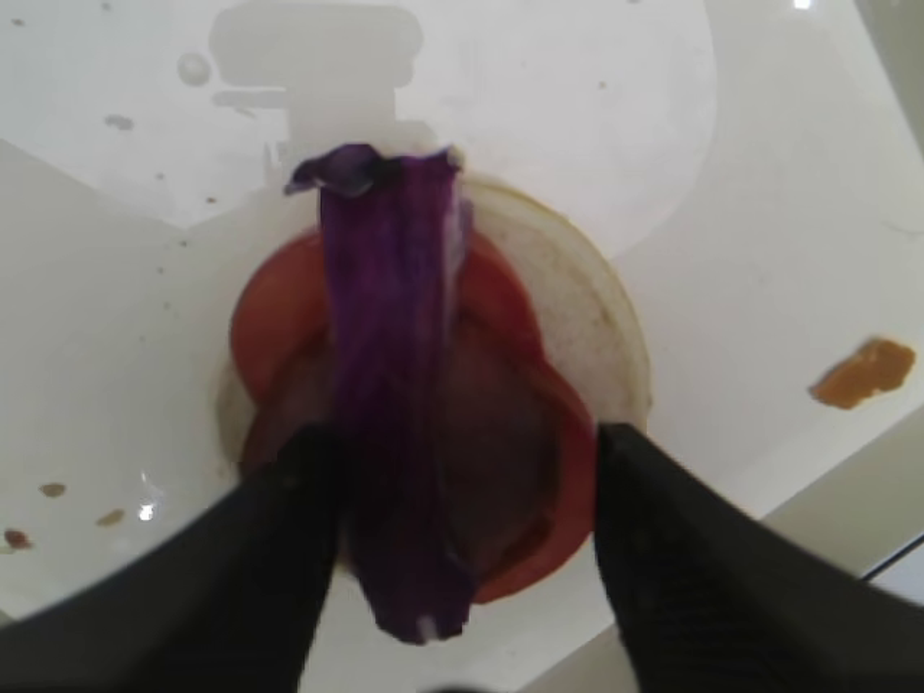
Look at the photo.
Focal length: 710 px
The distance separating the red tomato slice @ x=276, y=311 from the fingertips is 4.5 centimetres.
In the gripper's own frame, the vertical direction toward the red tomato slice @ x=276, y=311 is up.
